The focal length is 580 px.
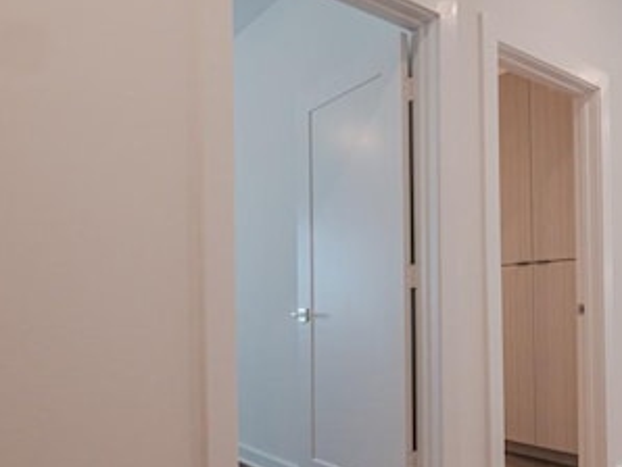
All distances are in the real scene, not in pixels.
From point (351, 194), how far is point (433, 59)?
2.24 ft

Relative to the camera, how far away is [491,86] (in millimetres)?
2417

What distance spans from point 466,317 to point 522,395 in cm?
171

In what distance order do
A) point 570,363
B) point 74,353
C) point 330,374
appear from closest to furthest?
point 74,353 < point 330,374 < point 570,363

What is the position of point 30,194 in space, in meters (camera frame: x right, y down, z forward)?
(-0.64, -0.08, 1.46)

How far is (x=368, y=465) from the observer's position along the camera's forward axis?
2.41 m

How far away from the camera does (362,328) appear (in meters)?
2.50

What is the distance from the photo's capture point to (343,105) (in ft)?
9.08

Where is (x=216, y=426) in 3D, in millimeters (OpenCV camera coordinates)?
(-255, 542, 1588)

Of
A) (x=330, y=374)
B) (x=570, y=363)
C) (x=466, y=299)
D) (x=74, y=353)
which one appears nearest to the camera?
(x=74, y=353)

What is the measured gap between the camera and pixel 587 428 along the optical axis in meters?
2.81

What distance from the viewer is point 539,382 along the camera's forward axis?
3.42 meters

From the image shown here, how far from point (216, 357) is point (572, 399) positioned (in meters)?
2.48

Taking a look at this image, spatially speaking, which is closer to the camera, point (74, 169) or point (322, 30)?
point (74, 169)

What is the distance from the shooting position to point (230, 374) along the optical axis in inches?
64.4

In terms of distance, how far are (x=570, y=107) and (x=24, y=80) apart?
3.05 m

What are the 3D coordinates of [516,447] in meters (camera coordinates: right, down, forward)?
(1.40, 1.45, 3.60)

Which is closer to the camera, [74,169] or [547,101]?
[74,169]

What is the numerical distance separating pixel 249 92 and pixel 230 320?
8.57 ft

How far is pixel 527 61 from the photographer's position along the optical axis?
270 centimetres

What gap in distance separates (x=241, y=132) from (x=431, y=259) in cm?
221

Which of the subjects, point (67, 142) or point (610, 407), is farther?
point (610, 407)

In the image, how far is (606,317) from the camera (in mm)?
2783
